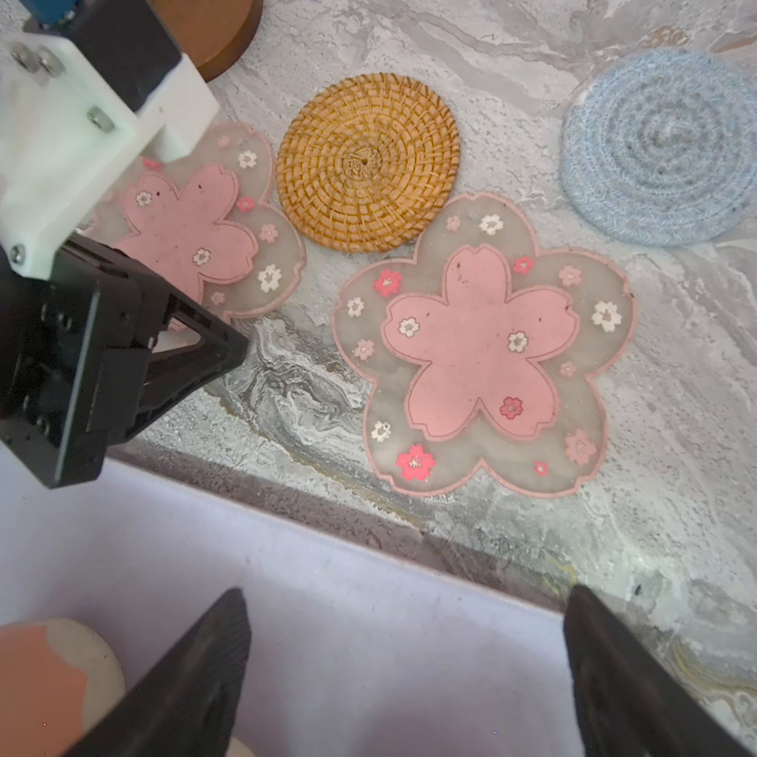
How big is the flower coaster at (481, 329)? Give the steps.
Physical span: about 14.7 cm
Edges: (337, 343), (625, 346)
Apparent span = sqrt((625 - 337)^2 + (346 - 343)^2) = 288 px
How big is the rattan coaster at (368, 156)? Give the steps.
Physical span: about 10.6 cm
Edges: (278, 162), (458, 162)
Apparent span = 458 - 278 = 180 px
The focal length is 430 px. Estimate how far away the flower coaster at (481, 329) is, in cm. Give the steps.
Depth = focal length * physical span / apparent span = 430 * 14.7 / 288 = 21.9 cm
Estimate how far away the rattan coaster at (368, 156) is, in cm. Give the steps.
Depth = focal length * physical span / apparent span = 430 * 10.6 / 180 = 25.3 cm
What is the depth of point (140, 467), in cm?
23.4
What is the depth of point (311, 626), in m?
0.21
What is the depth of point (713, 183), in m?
0.22
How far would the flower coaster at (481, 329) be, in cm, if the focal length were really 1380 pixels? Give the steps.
Depth = focal length * physical span / apparent span = 1380 * 14.7 / 288 = 70.4 cm
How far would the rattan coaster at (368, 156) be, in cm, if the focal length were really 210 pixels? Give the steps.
Depth = focal length * physical span / apparent span = 210 * 10.6 / 180 = 12.4 cm
